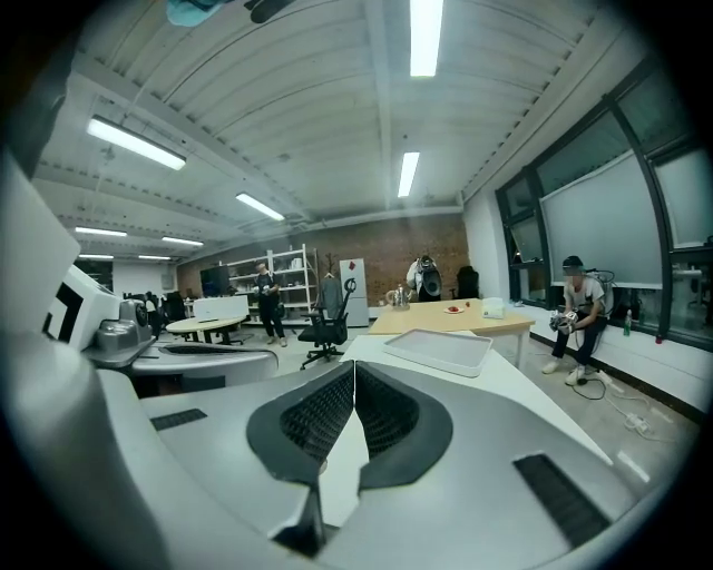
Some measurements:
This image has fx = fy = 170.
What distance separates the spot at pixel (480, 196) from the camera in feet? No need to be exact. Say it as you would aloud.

nine feet

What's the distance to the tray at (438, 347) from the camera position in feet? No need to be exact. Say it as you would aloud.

two feet

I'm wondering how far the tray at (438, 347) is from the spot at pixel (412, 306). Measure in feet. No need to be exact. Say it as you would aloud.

four feet

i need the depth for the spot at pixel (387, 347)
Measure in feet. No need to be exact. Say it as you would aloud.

two feet

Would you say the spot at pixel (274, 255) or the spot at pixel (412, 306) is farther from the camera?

the spot at pixel (274, 255)

